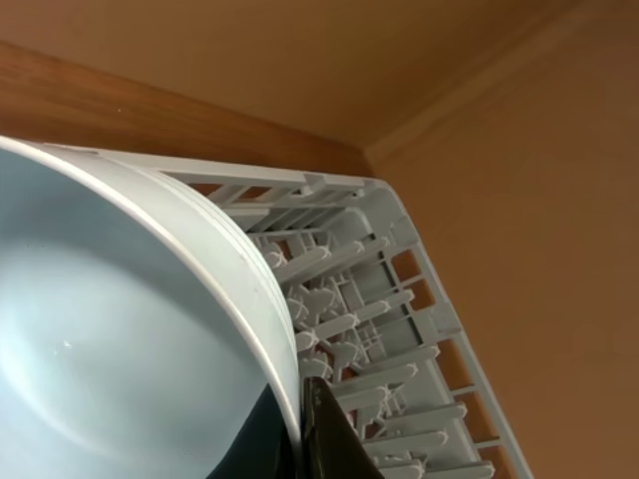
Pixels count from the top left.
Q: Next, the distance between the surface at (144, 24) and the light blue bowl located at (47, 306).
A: roughly 26.8 cm
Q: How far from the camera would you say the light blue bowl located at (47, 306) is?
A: Roughly 14.1 cm.
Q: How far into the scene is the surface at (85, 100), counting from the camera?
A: The surface at (85, 100) sits about 32.2 cm away.
